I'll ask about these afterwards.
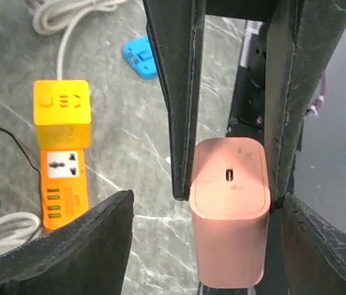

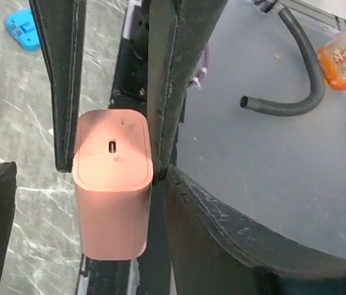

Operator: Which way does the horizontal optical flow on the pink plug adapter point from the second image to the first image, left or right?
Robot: right
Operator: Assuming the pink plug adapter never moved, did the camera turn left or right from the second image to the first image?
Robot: left
